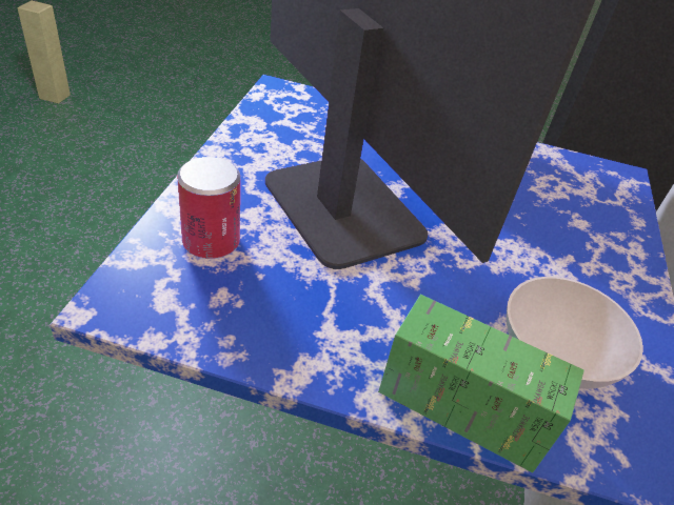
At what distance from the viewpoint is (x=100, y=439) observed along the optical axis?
1.402m

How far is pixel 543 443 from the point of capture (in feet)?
1.839

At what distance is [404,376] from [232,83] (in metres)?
2.354

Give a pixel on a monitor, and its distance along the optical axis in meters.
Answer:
[420,114], 0.639 meters

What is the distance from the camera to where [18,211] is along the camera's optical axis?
6.331 feet

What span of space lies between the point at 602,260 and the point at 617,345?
0.192 metres

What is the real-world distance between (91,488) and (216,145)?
33.91 inches

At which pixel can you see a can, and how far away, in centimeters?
(210, 206), 69.5 centimeters

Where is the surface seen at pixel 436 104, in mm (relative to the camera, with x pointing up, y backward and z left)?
(152, -611, -102)

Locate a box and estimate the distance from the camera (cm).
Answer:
(480, 382), 55.5 cm

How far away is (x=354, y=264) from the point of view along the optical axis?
77.6 centimetres

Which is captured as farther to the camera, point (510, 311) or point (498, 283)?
point (498, 283)

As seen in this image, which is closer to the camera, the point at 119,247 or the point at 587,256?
the point at 119,247

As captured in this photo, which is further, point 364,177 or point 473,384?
point 364,177

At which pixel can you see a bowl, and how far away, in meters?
(576,327), 0.731 meters

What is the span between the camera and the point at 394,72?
662mm

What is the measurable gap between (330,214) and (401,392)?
30.4 centimetres

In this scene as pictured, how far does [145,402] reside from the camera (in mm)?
1486

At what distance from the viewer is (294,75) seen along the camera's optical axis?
111.92 inches

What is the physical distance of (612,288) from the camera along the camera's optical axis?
809 millimetres

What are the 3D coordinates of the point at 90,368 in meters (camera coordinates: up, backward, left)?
(-0.300, -1.537, 0.637)
